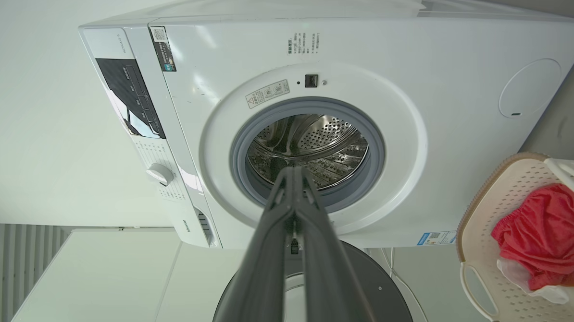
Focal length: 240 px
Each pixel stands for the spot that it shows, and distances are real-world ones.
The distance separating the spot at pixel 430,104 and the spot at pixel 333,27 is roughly 0.223 m.
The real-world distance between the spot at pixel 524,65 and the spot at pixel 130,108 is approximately 0.695 m.
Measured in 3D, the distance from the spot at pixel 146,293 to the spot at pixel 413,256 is 1.285 m.
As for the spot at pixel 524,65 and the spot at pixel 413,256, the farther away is the spot at pixel 413,256.
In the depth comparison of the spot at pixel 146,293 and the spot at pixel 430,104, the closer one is the spot at pixel 430,104.
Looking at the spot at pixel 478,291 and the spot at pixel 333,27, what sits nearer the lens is the spot at pixel 333,27.
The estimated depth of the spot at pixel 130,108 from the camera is 0.446 m.
